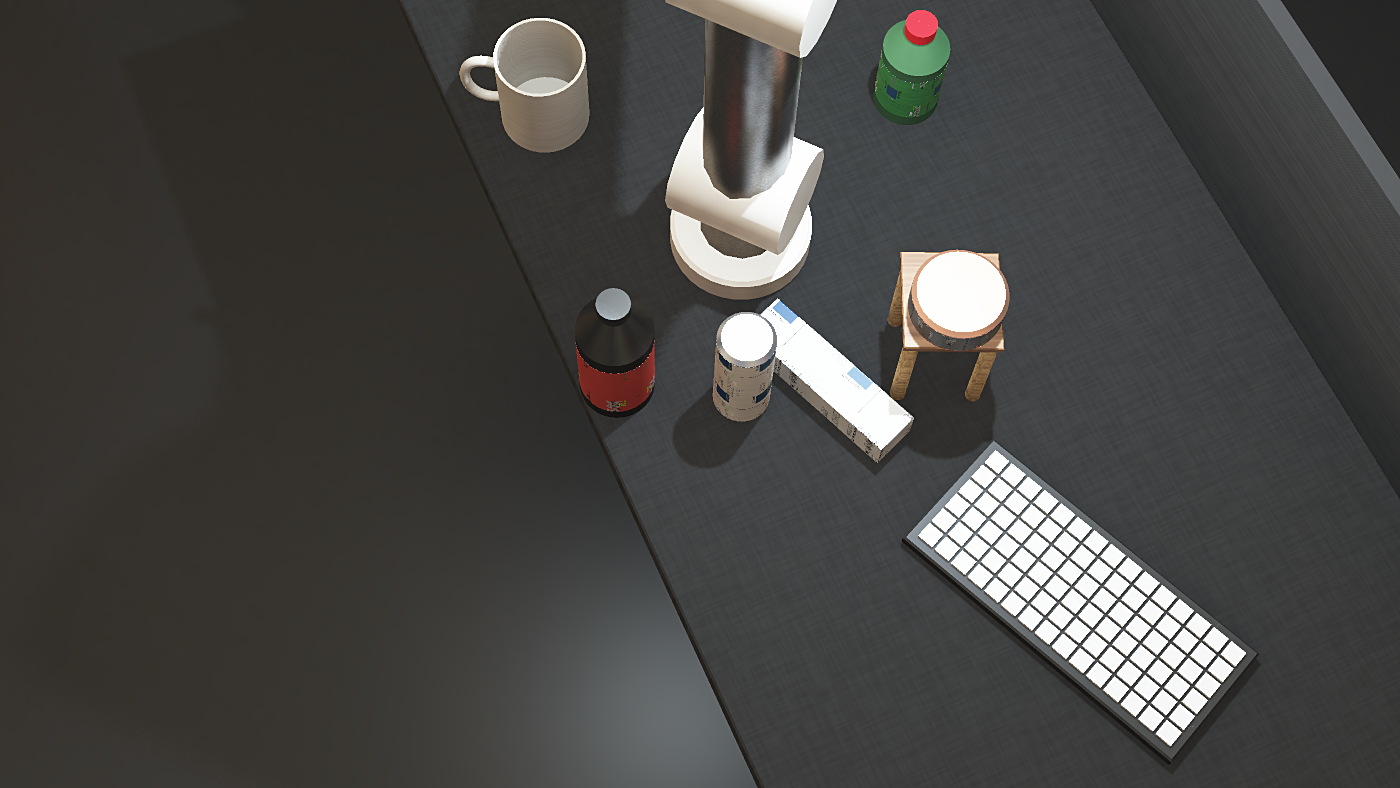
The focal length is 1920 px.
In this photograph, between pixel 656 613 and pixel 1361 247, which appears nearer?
pixel 1361 247

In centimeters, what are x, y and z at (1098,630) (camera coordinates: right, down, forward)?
(35.1, 20.8, 168.6)

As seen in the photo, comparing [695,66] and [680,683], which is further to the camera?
[680,683]

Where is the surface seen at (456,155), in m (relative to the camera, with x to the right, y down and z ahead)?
(-0.337, -0.330, 2.651)

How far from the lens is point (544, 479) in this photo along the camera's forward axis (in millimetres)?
2469

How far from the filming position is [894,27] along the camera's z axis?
1832 mm

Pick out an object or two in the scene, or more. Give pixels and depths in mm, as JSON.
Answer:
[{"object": "bottle", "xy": [615, 354], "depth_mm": 1657}]

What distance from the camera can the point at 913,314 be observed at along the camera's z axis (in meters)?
1.662

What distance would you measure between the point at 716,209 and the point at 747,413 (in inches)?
7.46

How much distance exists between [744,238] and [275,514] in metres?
0.964

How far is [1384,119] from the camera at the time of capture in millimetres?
2702

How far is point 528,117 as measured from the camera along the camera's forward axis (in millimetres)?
1823

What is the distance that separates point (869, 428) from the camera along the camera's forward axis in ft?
5.698

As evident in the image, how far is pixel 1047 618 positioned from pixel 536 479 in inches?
36.89

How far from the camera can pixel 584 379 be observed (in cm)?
172.7

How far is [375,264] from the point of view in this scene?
258.3 centimetres

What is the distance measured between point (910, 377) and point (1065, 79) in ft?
1.210

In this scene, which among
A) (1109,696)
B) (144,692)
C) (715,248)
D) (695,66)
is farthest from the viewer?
(144,692)
